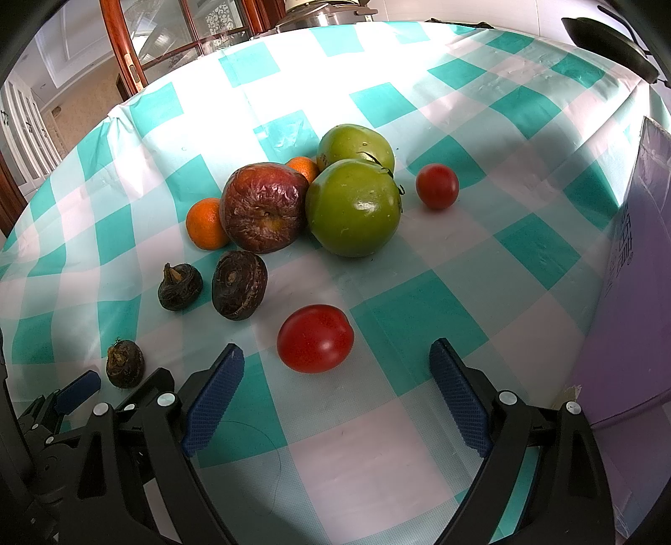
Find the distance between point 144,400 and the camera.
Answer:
3.7 in.
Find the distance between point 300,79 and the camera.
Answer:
8.5 in.
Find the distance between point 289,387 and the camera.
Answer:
4.9 in.
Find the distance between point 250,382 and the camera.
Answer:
5.1 in.
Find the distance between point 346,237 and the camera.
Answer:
5.5 in.
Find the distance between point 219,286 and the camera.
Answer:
5.9 in.
